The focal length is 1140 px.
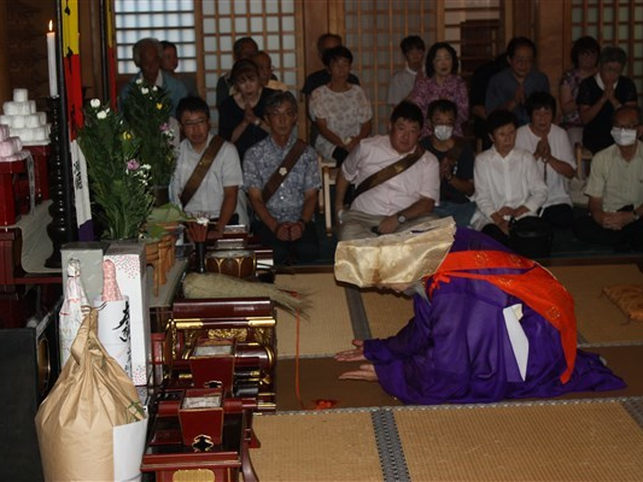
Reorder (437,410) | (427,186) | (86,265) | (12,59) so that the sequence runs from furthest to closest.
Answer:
(12,59)
(427,186)
(437,410)
(86,265)

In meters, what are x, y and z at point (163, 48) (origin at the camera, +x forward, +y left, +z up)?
(8.09, 1.12, 1.36)

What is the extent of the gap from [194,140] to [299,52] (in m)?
3.46

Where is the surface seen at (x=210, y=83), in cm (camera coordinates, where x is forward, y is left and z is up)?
(949, 92, 131)

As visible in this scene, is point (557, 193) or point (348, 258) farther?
point (557, 193)

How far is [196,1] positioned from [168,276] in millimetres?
5664

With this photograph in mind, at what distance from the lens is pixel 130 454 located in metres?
2.74

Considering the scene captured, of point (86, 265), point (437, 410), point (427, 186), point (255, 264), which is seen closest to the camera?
point (86, 265)

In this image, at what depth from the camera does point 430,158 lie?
246 inches

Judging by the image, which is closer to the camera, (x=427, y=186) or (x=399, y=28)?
(x=427, y=186)

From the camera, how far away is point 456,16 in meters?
10.9

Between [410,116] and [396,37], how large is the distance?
11.9ft

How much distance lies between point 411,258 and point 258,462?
896 millimetres

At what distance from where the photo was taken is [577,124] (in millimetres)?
8181

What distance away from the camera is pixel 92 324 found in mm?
2720

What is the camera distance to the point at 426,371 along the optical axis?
3849 mm

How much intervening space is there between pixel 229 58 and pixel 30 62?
5.56ft

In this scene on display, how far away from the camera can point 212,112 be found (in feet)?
31.2

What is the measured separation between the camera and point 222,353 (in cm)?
319

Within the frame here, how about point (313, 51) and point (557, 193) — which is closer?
point (557, 193)

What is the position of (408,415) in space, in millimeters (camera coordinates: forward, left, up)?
(3732, -283, -568)

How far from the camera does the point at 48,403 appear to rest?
2.69 meters

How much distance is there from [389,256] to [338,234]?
259cm
